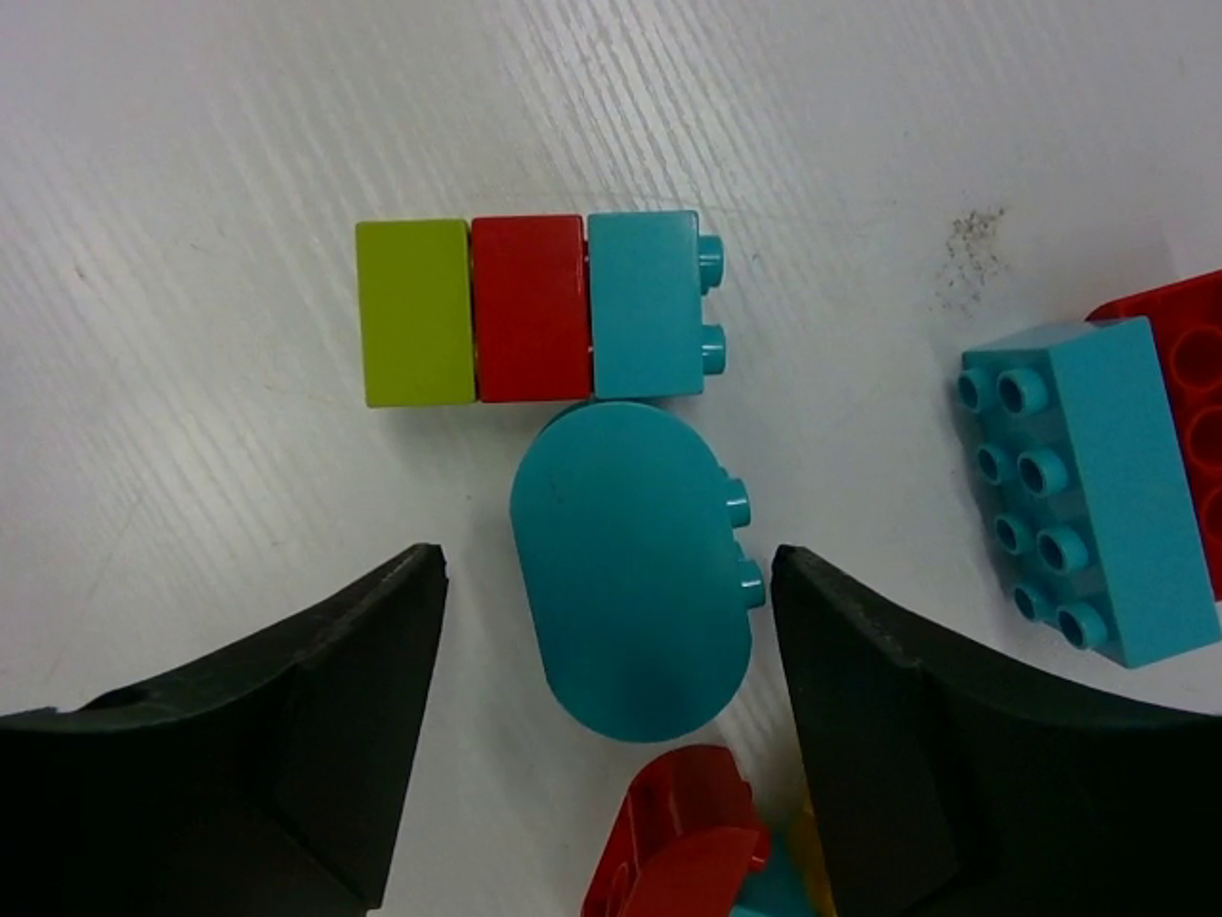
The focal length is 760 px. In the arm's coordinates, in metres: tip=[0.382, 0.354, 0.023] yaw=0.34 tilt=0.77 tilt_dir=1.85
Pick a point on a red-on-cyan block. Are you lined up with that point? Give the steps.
Red-on-cyan block: at (527, 258)
Going straight down, the gripper lands at: (604, 560)
Gap right in the image ~ -0.013 m
Gap up in the image ~ 0.056 m
Image right, in the arm's axes = (cos(yaw), sin(yaw)) = (cos(0.34), sin(0.34)) = (0.943, 0.333)
Image up, in the arm's axes = (-sin(yaw), cos(yaw)) = (-0.333, 0.943)
Move = gap right * image right + gap up * image up = -0.013 * (0.943, 0.333) + 0.056 * (-0.333, 0.943) = (-0.031, 0.048) m
Target = tip + move = (0.382, 0.354) + (-0.031, 0.048) = (0.351, 0.402) m
Distance to move = sqrt((-0.031)**2 + 0.048**2) = 0.057 m
Lined up (within 0.02 m)? 0.057 >= 0.02, so no
